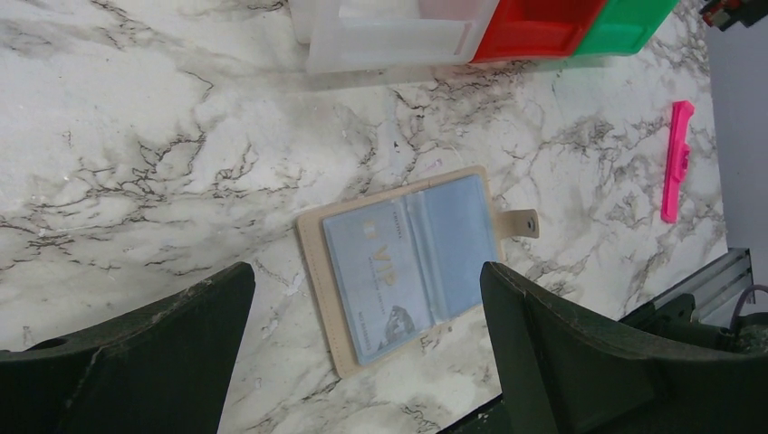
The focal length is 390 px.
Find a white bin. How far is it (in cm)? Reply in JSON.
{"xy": [360, 33], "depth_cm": 20.7}
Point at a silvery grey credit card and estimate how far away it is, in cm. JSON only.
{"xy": [371, 248], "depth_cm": 24.9}
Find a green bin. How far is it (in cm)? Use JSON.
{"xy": [630, 18], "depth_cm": 34.8}
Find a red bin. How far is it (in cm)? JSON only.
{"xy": [537, 27], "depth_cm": 28.6}
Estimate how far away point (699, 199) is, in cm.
54.7
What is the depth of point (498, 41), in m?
0.27
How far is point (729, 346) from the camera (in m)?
0.40
